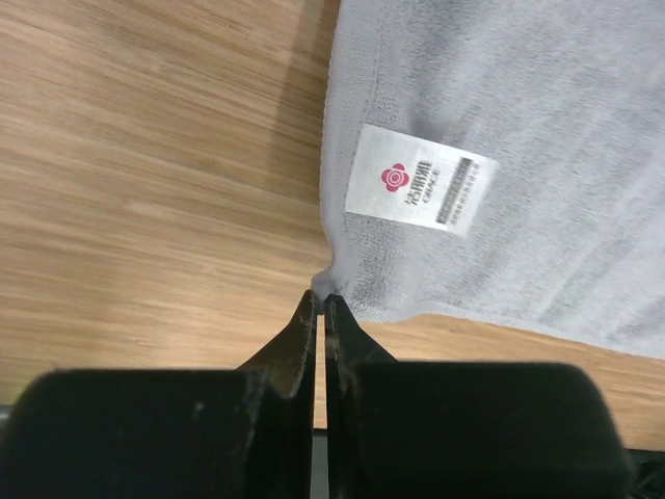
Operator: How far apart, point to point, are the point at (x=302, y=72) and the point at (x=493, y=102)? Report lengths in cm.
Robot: 7.4 cm
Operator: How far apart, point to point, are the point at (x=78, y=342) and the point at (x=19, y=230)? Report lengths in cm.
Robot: 5.7 cm
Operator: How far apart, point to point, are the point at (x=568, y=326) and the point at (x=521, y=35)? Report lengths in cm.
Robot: 17.2 cm
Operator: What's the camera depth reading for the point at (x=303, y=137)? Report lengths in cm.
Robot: 14.9 cm
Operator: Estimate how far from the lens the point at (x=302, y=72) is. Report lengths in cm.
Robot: 13.6 cm
